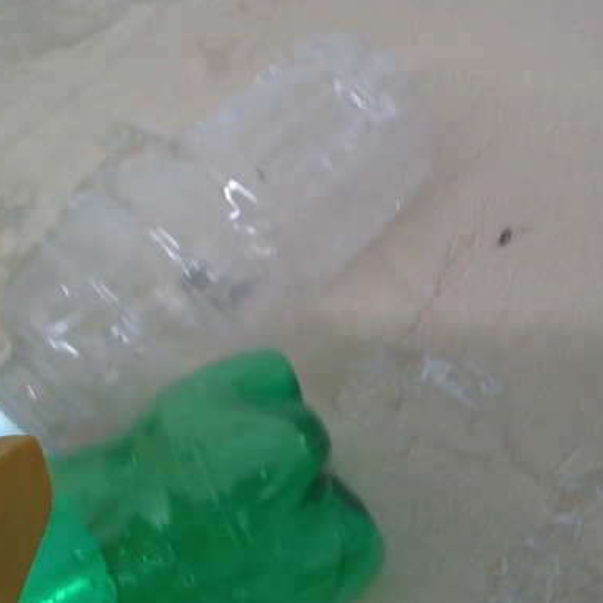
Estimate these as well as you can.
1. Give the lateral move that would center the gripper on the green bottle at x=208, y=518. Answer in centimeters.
left: 2.8 centimeters
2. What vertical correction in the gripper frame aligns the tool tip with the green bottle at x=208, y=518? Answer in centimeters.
down: 2.7 centimeters
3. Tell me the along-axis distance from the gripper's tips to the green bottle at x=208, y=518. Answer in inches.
around 0.5 inches
